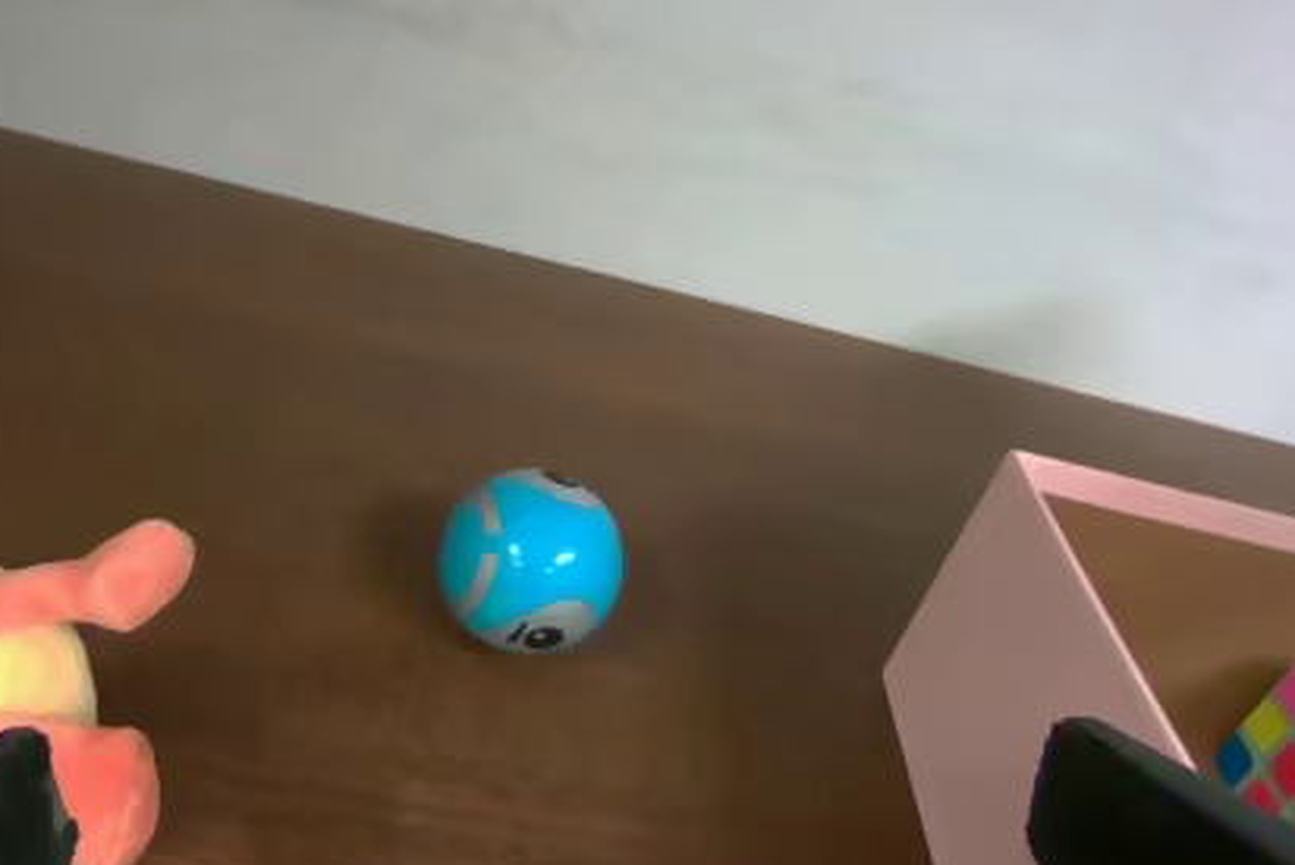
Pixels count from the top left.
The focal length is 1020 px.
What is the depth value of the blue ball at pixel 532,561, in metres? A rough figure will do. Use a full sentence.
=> The z-distance from the camera to the blue ball at pixel 532,561 is 0.31 metres.
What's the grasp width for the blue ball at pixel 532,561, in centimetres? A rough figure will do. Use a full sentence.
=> The real-world width of the blue ball at pixel 532,561 is close to 6 centimetres.
